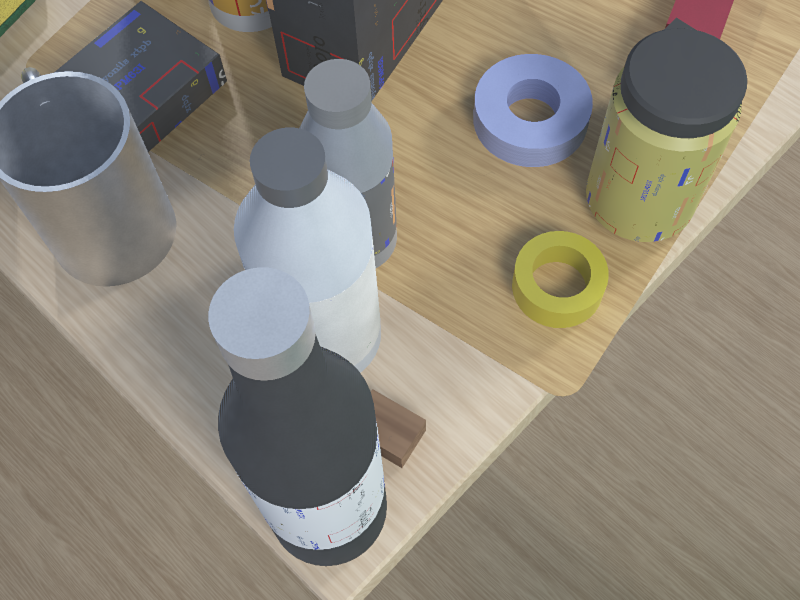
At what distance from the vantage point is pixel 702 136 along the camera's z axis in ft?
1.526

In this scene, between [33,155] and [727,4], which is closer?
[33,155]

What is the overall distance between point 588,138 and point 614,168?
86mm

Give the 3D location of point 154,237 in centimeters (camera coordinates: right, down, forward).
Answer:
(-13.6, -3.5, 53.9)

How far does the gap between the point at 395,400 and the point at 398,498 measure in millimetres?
53

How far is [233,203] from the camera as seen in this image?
1.887ft

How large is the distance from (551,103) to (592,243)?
110mm

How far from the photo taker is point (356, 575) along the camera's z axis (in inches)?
18.85

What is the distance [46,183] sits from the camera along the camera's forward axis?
54.5 cm

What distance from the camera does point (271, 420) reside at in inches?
12.86

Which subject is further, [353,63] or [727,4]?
[727,4]

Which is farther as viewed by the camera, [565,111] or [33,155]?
[565,111]

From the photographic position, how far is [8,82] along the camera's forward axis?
24.37 inches

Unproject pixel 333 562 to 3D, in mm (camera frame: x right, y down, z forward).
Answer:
(-33, 128, 474)

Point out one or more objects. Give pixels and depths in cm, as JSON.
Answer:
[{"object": "bottle", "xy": [313, 239], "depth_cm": 40.4}, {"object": "block", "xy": [396, 429], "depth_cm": 49.4}]

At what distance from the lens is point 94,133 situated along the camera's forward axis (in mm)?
537

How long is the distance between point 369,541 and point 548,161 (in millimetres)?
248

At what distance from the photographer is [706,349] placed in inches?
60.01
